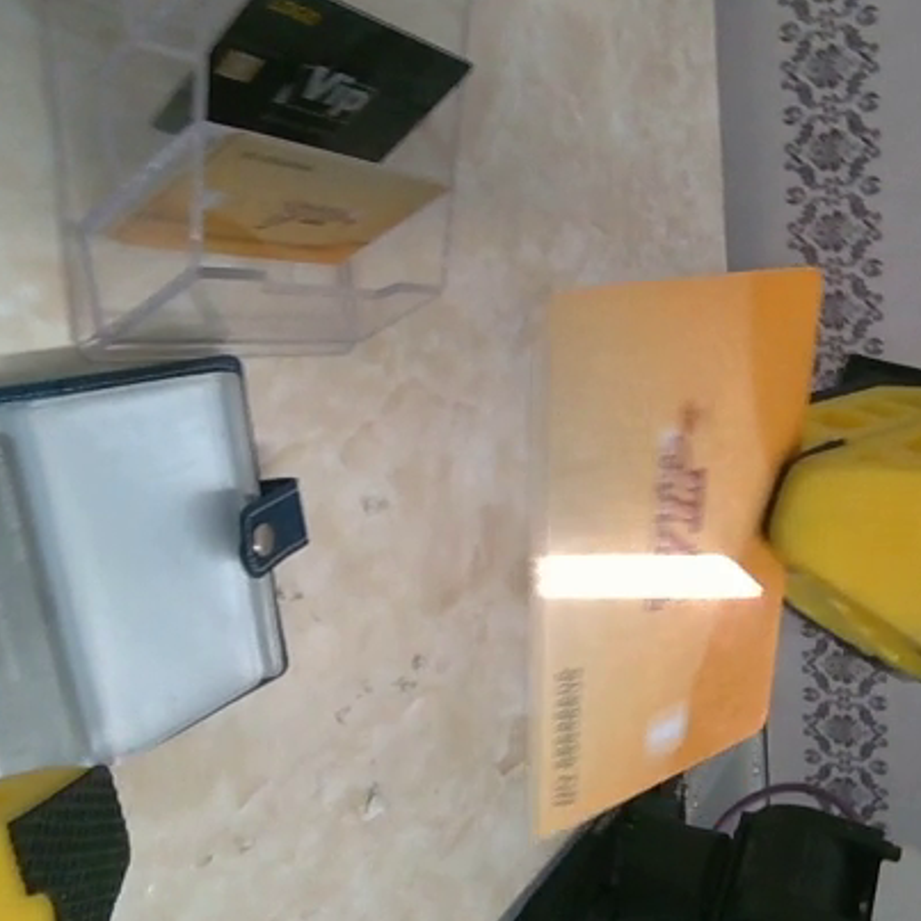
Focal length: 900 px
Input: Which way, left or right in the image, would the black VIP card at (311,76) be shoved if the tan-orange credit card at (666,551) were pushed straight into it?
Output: left
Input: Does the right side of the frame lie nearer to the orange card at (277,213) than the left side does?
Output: no
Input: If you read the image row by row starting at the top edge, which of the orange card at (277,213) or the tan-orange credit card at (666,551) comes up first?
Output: the orange card
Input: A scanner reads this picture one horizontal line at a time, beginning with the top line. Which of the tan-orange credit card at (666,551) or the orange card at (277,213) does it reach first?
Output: the orange card
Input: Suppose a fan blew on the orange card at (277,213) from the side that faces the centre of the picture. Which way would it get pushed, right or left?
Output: left
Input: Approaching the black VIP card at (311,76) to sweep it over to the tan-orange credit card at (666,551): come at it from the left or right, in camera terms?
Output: left
